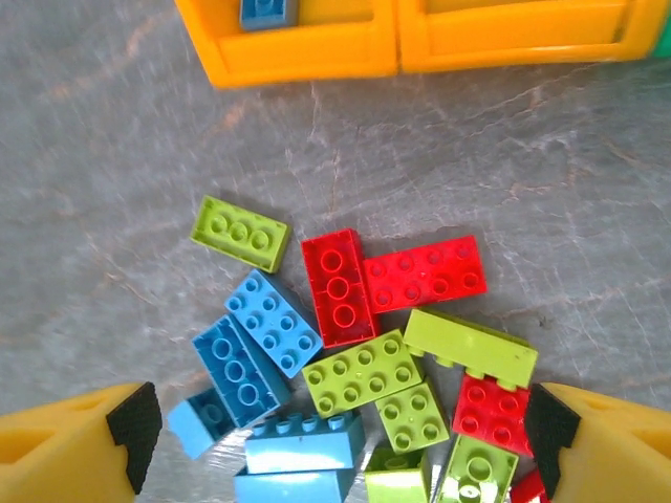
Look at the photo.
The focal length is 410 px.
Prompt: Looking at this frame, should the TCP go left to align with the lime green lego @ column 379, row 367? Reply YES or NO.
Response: NO

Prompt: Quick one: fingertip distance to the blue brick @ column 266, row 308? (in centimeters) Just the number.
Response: 16.1

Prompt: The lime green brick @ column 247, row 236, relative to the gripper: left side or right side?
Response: left

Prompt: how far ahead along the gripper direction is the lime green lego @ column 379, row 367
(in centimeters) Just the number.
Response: 10.9

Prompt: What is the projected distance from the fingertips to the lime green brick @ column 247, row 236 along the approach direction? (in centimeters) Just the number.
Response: 17.5

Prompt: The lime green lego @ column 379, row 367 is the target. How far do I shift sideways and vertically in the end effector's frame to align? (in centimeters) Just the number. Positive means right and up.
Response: [2.2, -8.8]

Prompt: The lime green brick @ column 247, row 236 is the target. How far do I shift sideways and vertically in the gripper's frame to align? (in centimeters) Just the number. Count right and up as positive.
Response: [-6.0, -3.7]

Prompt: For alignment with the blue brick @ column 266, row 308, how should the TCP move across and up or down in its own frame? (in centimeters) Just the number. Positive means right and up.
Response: [-4.5, -6.9]

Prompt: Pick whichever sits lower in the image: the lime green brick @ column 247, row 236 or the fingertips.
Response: the fingertips

